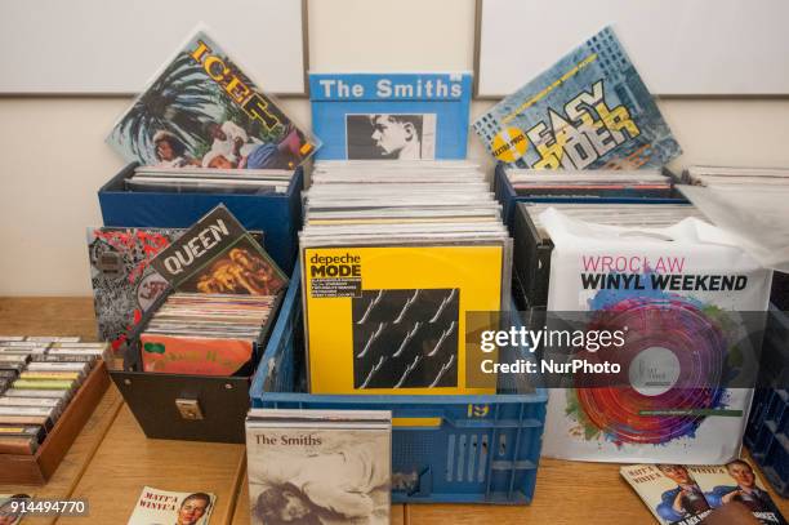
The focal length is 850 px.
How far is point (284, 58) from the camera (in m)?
1.56
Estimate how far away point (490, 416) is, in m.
1.18
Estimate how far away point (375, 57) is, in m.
1.57
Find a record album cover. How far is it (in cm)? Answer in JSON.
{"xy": [208, 116], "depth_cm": 160.4}
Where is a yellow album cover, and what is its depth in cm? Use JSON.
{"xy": [395, 316], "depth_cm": 130.2}
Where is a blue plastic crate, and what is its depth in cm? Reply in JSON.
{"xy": [423, 427], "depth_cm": 117.6}
